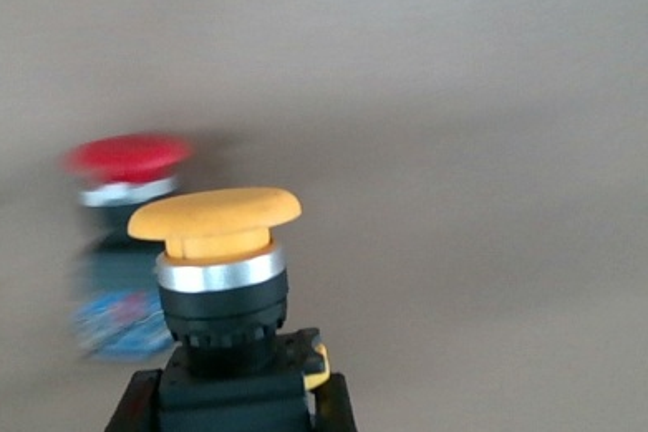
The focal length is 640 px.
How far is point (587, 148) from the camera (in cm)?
23.8
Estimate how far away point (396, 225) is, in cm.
24.7
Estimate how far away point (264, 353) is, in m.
0.148
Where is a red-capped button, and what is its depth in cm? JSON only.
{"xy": [141, 156], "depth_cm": 23.1}
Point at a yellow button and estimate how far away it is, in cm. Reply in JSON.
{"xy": [222, 225], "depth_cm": 14.4}
